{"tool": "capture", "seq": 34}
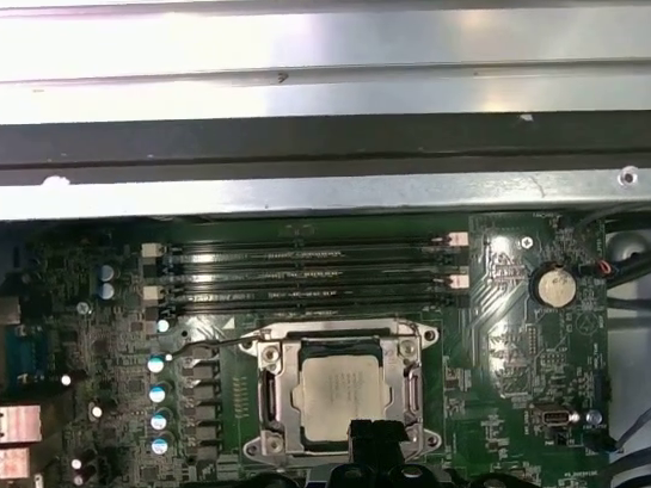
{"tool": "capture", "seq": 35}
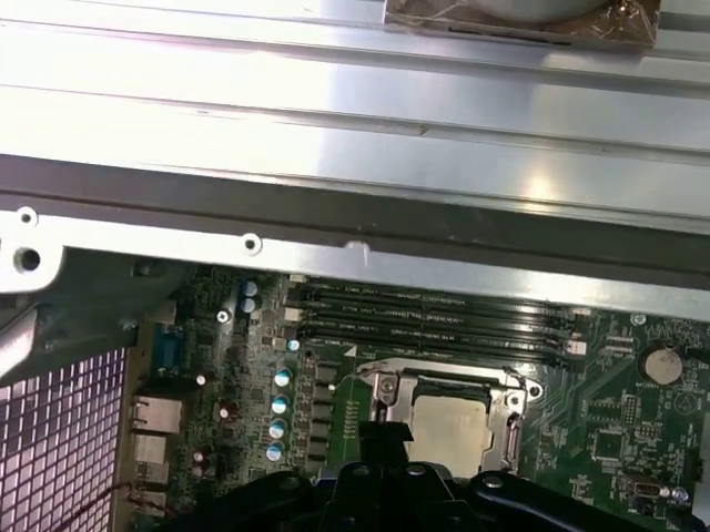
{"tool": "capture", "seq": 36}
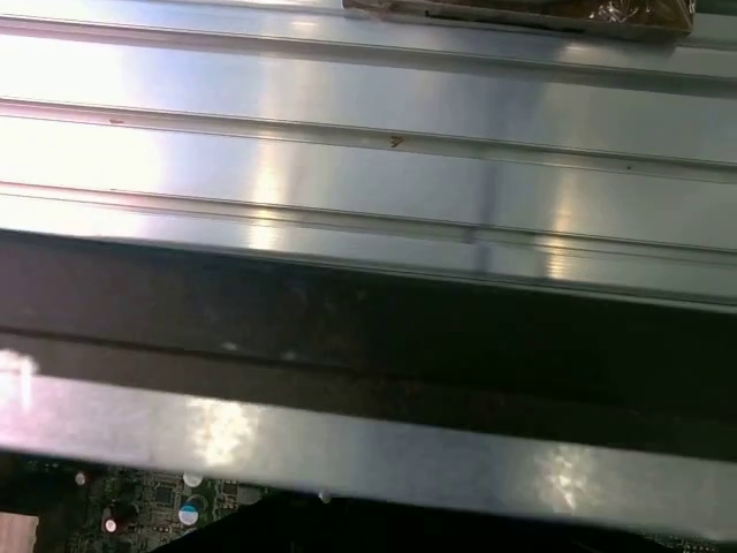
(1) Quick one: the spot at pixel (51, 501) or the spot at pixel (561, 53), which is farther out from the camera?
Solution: spot at pixel (561, 53)
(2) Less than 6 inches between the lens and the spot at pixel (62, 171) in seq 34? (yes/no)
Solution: yes
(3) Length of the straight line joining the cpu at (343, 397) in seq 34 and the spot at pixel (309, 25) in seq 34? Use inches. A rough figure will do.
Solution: 8
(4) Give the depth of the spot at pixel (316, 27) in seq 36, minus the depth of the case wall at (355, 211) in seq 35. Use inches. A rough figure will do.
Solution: 5
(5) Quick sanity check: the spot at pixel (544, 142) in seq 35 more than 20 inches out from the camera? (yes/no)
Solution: no
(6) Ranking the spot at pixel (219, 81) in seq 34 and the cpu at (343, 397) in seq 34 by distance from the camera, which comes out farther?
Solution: spot at pixel (219, 81) in seq 34
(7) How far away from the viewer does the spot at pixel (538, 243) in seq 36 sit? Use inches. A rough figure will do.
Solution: 9
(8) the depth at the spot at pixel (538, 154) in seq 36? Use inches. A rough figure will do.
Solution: 9
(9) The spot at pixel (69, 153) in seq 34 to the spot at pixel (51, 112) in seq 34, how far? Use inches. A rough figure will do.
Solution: 9
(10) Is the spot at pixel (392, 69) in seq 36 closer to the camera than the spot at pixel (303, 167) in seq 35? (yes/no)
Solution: yes
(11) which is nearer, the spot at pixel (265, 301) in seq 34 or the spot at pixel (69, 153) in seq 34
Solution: spot at pixel (69, 153) in seq 34
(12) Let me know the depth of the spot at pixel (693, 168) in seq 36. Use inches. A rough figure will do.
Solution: 8
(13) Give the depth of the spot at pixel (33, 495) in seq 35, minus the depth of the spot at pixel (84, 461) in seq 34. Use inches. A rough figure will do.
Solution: -3
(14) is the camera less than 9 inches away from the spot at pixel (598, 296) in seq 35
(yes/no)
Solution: yes
